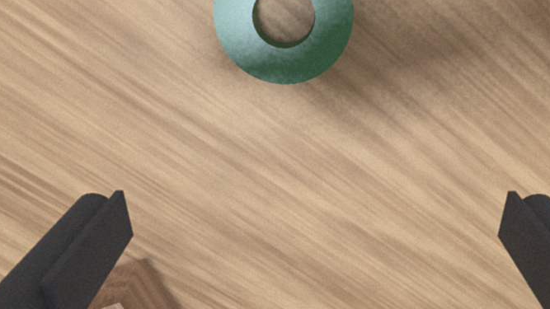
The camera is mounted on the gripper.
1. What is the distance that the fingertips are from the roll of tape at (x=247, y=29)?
The fingertips are 12.1 cm from the roll of tape.
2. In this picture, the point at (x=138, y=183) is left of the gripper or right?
Left!
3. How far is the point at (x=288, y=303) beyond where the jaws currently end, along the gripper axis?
Still 11.9 cm.
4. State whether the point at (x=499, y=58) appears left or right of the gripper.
Right.
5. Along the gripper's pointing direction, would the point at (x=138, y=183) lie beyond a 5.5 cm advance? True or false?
true
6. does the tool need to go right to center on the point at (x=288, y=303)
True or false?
false
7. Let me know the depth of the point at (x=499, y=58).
22.2 cm, roughly.
